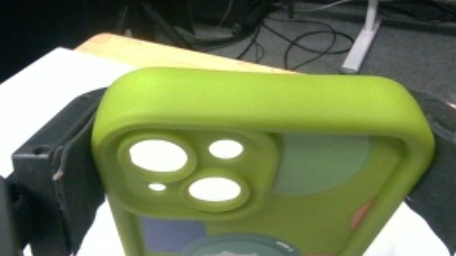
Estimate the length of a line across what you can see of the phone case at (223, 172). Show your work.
True size ≈ 7.1 cm
Edges: (100, 172), (422, 172)
Size in the image = 422 - 100 = 322 px
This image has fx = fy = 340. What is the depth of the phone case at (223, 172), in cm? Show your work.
Depth = focal length · true size / size in the image = 340 · 7.1 / 322 = 7.5 cm
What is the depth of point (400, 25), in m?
1.712
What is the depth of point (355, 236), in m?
0.092
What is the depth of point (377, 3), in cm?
155.9
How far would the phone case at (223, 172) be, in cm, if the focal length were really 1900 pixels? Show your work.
Depth = focal length · true size / size in the image = 1900 · 7.1 / 322 = 41.9 cm
